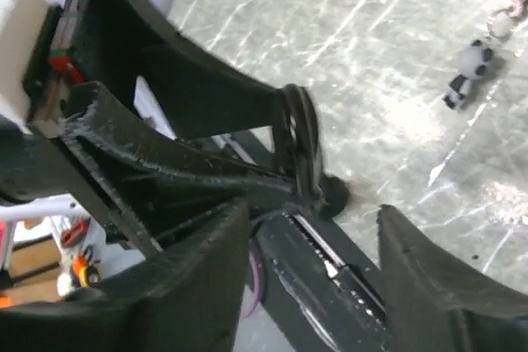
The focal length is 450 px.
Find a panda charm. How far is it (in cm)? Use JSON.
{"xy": [474, 61], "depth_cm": 35.8}
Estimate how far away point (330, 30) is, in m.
0.483
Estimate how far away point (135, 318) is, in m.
0.063
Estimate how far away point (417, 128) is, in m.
0.417
